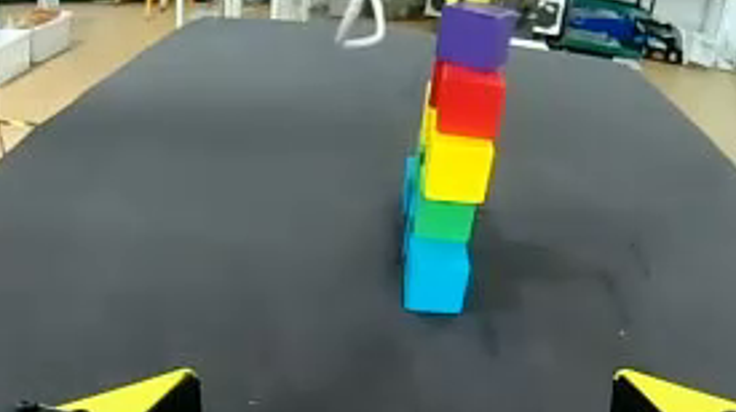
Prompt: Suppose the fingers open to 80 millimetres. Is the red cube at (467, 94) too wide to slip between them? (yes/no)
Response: no

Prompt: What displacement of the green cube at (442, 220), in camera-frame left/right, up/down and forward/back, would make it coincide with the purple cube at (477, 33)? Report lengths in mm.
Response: right: 17 millimetres, up: 93 millimetres and back: 17 millimetres

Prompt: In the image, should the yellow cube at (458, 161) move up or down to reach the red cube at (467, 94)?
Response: up

